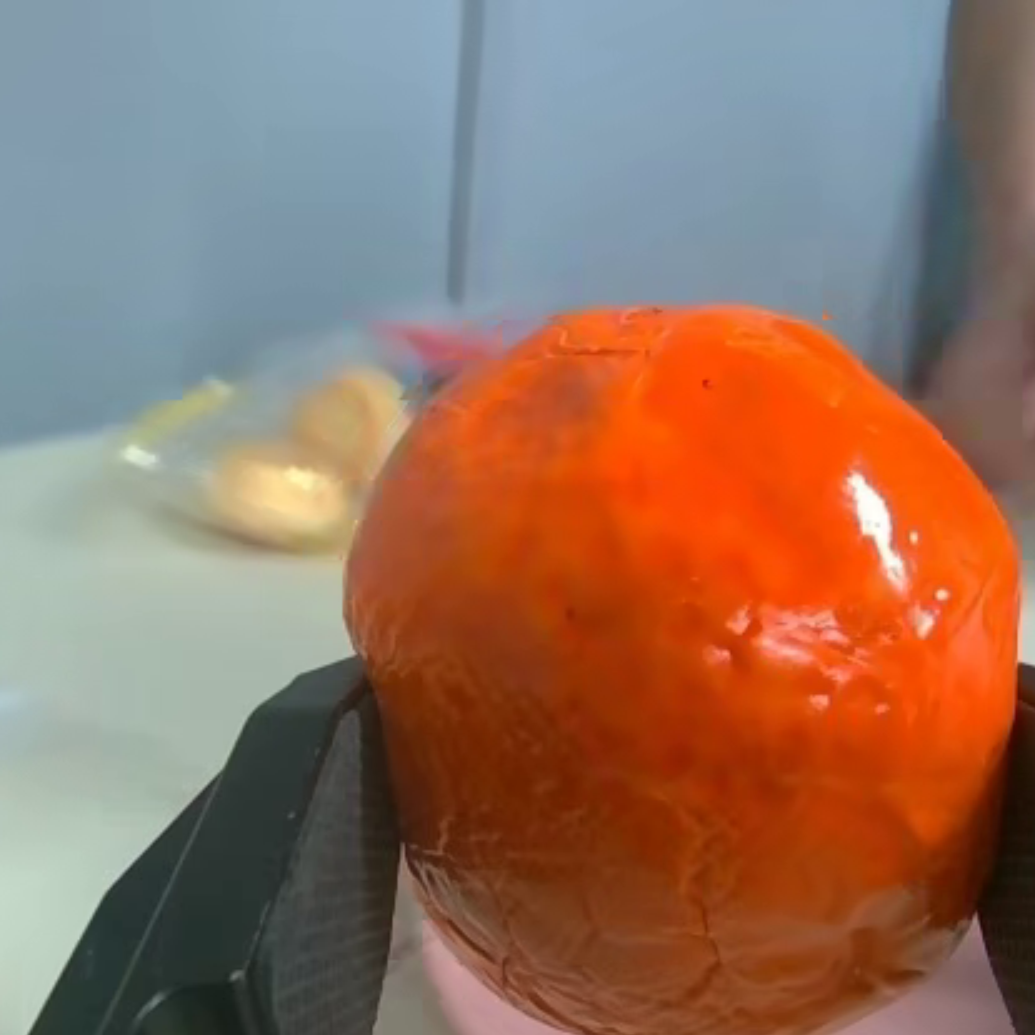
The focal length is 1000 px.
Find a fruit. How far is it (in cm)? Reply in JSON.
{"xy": [686, 588], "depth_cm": 7.1}
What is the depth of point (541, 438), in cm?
7.8
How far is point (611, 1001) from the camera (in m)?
0.083
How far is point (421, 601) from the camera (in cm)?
7.9
